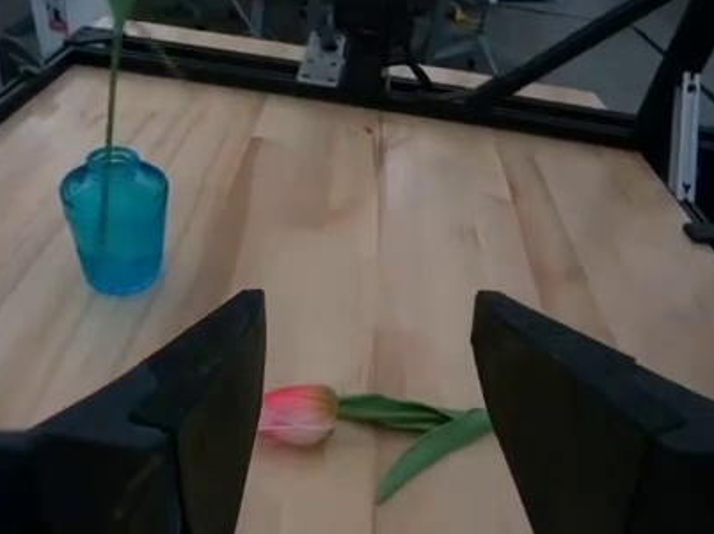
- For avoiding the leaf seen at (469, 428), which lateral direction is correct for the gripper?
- Left.
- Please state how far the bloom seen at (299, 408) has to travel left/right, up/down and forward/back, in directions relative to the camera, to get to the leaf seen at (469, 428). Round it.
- Right by 0.11 meters, down by 0.02 meters and forward by 0.02 meters.
